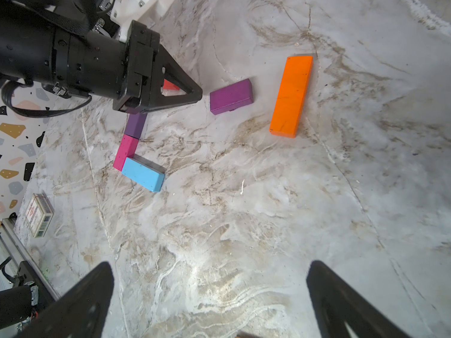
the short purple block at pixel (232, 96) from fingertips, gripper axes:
right by 2.6 centimetres, up by 3.5 centimetres, forward by 21.2 centimetres
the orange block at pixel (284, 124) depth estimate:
22.8 centimetres
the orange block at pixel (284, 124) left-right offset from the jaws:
right by 8.1 centimetres
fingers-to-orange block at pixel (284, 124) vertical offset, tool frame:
up by 1.7 centimetres
